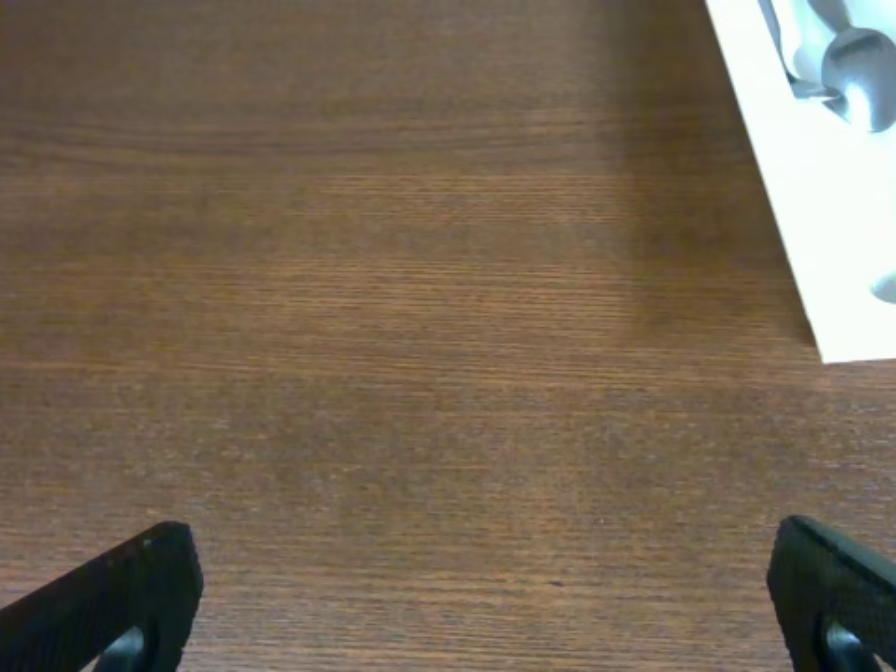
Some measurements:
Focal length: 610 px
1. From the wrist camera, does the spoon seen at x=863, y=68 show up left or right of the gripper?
Easy: right.
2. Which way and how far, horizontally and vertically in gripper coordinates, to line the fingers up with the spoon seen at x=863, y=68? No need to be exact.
It's 16 cm right and 6 cm up in the gripper's frame.
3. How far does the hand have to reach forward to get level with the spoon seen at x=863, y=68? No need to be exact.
The spoon seen at x=863, y=68 is 21 cm ahead.
